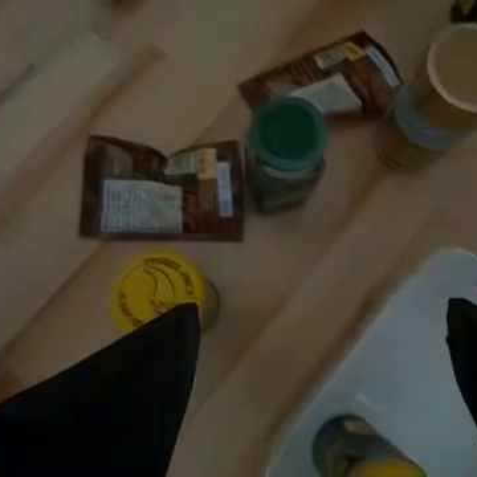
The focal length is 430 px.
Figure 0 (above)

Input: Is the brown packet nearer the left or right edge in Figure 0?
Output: left
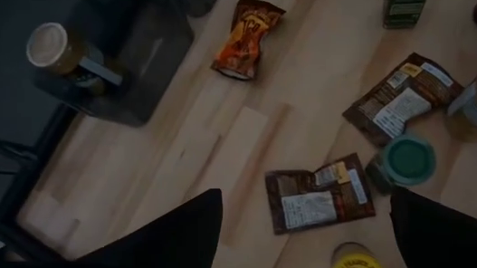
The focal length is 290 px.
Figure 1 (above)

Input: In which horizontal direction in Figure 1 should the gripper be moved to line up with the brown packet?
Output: right
